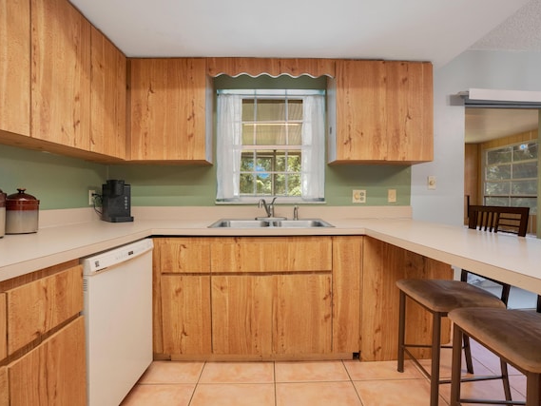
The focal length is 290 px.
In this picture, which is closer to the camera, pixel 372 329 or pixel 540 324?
pixel 540 324

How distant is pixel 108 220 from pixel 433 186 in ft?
8.55

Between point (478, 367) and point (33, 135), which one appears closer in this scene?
point (33, 135)

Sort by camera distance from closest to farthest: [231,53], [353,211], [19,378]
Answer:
[19,378]
[231,53]
[353,211]

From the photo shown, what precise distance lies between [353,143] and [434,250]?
125 centimetres

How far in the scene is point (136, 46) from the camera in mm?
1952

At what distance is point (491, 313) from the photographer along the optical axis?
3.56 ft

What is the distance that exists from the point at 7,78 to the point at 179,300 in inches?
53.1

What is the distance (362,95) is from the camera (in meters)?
2.11

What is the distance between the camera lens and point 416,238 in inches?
50.9

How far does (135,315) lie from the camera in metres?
1.54

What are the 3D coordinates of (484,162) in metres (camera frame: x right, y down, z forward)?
(3.68, -0.70, 4.89)

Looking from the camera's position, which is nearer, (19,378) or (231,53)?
(19,378)

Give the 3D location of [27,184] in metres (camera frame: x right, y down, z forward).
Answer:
(-1.35, -0.10, 1.65)

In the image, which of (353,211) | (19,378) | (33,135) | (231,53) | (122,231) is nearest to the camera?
(19,378)

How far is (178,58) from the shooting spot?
2.10m

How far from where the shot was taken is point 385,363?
1813mm

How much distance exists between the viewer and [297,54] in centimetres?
206

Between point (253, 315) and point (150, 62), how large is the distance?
188 cm

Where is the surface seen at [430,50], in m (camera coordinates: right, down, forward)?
(1.11, -1.05, 1.98)

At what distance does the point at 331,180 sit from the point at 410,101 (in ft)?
2.72

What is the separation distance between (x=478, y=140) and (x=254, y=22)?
4.74 metres

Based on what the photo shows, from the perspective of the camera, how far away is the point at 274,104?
101 inches
